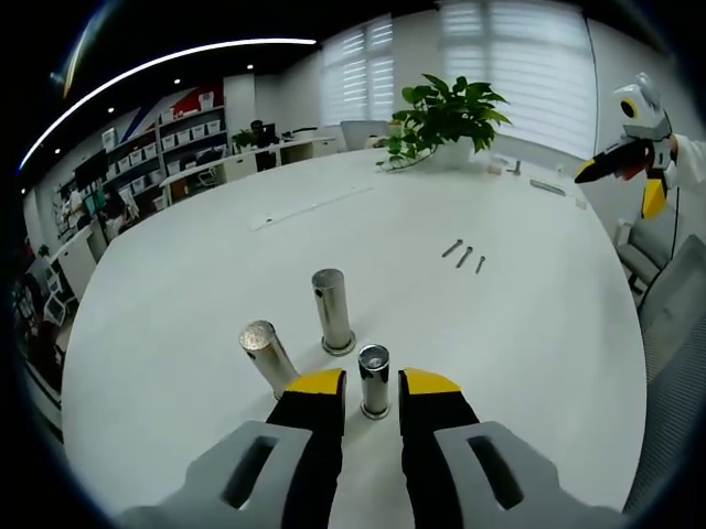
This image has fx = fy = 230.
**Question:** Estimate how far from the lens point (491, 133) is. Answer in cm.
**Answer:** 68.1 centimeters

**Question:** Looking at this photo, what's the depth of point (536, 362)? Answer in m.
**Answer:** 0.143 meters

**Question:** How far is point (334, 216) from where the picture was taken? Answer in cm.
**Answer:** 38.2 centimeters

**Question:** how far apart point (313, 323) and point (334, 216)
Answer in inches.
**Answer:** 9.2 inches

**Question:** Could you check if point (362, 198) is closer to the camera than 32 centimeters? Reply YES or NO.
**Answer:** NO

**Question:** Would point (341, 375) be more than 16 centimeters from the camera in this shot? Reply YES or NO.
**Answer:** NO

